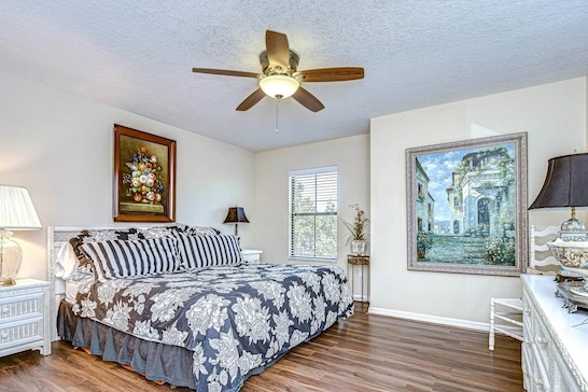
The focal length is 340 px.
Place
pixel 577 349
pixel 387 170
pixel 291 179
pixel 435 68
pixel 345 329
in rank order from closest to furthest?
pixel 577 349 < pixel 435 68 < pixel 345 329 < pixel 387 170 < pixel 291 179

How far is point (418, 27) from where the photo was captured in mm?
2444

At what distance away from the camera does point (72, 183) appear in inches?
142

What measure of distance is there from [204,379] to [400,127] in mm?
3591

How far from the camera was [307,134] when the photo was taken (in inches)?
205

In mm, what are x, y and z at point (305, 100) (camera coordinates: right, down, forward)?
(100, -842, 2986)

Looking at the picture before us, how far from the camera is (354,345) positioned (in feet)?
10.6

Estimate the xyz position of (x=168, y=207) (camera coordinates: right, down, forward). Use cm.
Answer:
(-171, 16, 455)

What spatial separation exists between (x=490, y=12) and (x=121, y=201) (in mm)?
4021

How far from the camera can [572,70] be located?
317 centimetres

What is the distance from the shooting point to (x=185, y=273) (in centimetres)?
347

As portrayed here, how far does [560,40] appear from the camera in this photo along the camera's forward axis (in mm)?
2641

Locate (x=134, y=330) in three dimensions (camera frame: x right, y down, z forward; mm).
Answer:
(-1233, 1035, 2560)

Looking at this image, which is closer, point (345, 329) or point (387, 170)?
point (345, 329)

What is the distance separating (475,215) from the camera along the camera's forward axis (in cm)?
379

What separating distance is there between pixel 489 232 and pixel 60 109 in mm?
4797

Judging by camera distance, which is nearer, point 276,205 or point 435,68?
point 435,68

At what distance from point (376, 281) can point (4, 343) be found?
384 centimetres

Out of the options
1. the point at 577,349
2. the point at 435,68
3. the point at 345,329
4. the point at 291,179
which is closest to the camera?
the point at 577,349

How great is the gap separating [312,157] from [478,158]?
2.67 m

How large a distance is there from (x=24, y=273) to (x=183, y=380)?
6.93ft

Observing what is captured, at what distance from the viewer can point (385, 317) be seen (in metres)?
4.20

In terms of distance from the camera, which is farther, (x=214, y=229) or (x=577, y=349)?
(x=214, y=229)
